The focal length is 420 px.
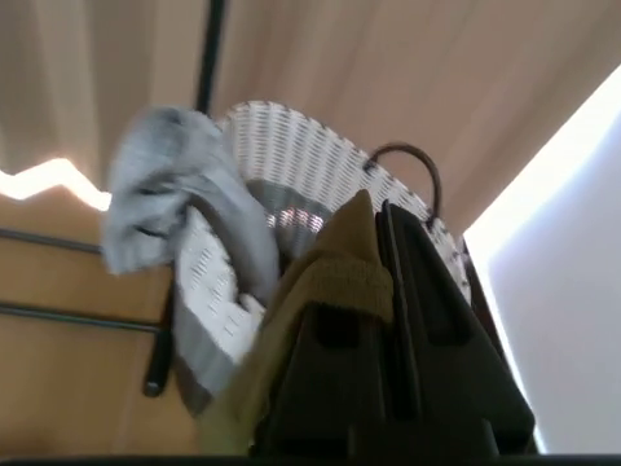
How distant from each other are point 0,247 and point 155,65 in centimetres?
45.4

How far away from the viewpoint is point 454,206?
3.708ft

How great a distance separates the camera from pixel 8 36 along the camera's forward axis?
74.7 centimetres

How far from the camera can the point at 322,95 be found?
2.836 feet

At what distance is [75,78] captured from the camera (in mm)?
804

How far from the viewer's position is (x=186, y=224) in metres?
0.47

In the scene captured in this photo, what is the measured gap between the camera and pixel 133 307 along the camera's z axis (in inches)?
32.85

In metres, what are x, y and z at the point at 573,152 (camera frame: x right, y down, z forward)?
(0.582, -0.179, 0.874)

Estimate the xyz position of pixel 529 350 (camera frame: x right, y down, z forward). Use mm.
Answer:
(502, 268, 912)

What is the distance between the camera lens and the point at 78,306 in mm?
806

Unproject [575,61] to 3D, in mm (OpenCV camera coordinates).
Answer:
(545, -353, 812)

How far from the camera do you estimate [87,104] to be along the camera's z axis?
84.1 centimetres

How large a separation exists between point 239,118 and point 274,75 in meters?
0.18

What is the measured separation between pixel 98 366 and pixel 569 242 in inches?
37.66

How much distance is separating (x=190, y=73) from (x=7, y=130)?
394 mm

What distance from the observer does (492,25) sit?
2.507 feet

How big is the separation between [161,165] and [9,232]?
24.16 inches

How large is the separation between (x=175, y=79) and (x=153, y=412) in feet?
2.00
